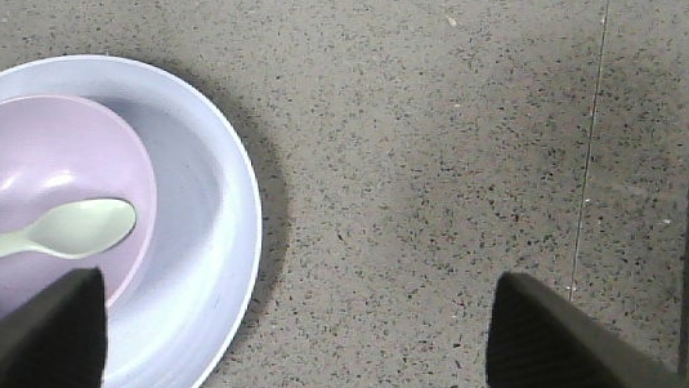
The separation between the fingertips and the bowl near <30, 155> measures 28.5 centimetres.
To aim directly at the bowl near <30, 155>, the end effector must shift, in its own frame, down.
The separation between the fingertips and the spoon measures 25.1 centimetres.
